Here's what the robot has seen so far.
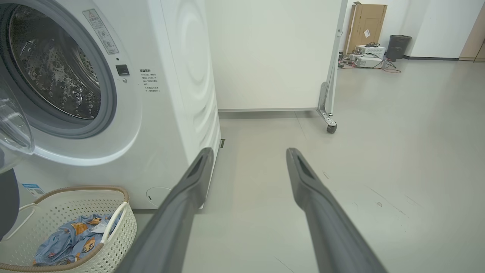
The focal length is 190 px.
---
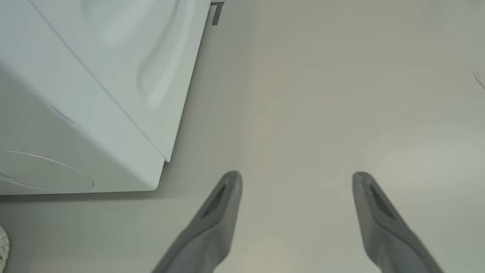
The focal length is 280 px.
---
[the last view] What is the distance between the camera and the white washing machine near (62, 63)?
About 24.4 centimeters
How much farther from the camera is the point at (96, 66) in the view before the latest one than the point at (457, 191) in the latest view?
7.1 centimeters
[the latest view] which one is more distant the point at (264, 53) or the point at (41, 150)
The point at (264, 53)
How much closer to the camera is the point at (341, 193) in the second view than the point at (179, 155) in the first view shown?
13.7 centimeters
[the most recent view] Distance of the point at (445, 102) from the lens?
About 37.5 centimeters
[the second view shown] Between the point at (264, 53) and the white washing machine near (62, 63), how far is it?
About 33.6 centimeters
